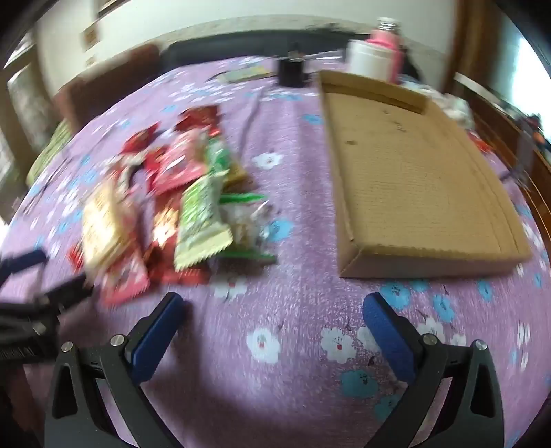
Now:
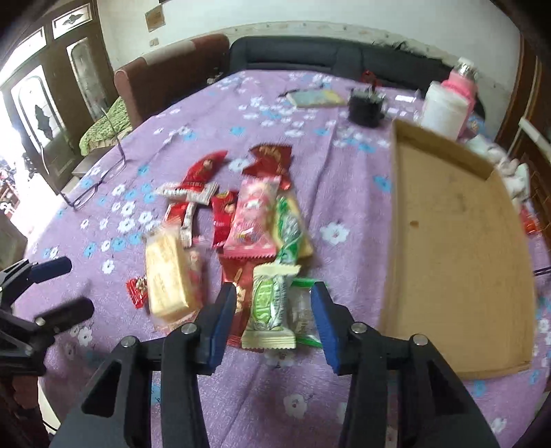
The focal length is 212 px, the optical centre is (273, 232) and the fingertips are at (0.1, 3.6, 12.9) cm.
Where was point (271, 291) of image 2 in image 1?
[198, 191]
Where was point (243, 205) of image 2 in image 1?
[172, 148]
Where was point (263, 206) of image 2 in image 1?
[191, 142]
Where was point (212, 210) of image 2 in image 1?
[146, 165]
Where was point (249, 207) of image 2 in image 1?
[177, 147]
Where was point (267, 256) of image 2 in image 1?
[197, 177]
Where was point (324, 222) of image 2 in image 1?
[256, 153]
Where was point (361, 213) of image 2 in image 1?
[293, 140]
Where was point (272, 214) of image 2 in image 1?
[201, 150]
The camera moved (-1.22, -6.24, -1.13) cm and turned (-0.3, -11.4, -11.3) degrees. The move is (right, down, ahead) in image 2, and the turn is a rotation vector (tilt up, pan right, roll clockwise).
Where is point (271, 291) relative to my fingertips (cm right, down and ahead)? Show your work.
In image 1: (198, 191)
Lens distortion: small
Without the rotation = (198, 191) rotated by (0.3, 11.4, 11.3) degrees = (252, 182)
Shift in y = 182 - 291 = -109 px
Pixels from centre = 182 - 232 = -50 px
Depth = (focal length × move down - pixels from centre × move ahead) / shift = (212 × (-6.24) - (-50) × (-1.13)) / (-109) = (-1322.88 - 56.5) / (-109) = -1379.38 / (-109) = 12.7 cm
Right of the camera = (x - centre x) × depth / focal length = (271 - 273) × 12.7 / 212 = -0.1 cm
Down from the camera = (y - centre y) × depth / focal length = (291 - 232) × 12.7 / 212 = 3.5 cm
From the fingertips = (right, down, depth) - fingertips = (-0.1, 3.5, 12.7) - (0.1, 3.6, 12.9) = (-0.2, -0.1, -0.2) cm
Between the fingers? yes
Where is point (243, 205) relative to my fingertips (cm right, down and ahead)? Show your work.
In image 1: (172, 148)
Lens distortion: too large to triangulate
Estimated depth ≈ 17.9 cm
Right of the camera = (x - centre x) × depth / focal length = (243 - 273) × 17.9 / 212 = -2.5 cm
Down from the camera = (y - centre y) × depth / focal length = (205 - 232) × 17.9 / 212 = -2.3 cm
From the fingertips = (right, down, depth) - fingertips = (-2.5, -2.3, 17.9) - (0.1, 3.6, 12.9) = (-2.6, -5.9, 5.0) cm
Between the fingers? no
